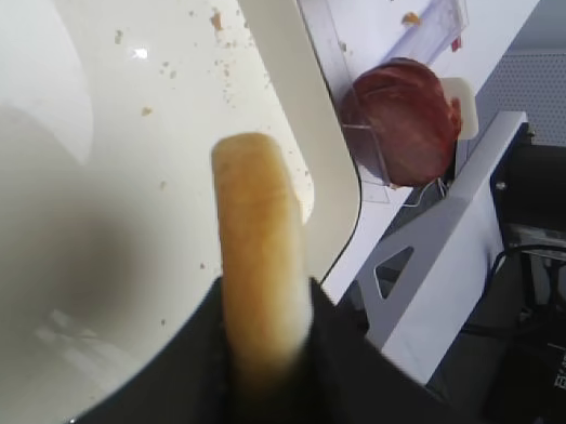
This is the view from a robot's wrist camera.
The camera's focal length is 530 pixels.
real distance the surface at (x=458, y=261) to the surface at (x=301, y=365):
0.385 meters
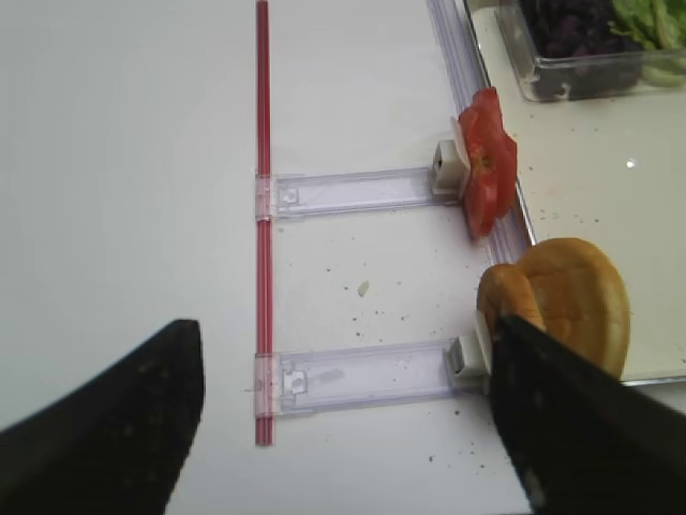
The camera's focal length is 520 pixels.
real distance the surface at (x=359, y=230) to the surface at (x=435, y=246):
0.056 meters
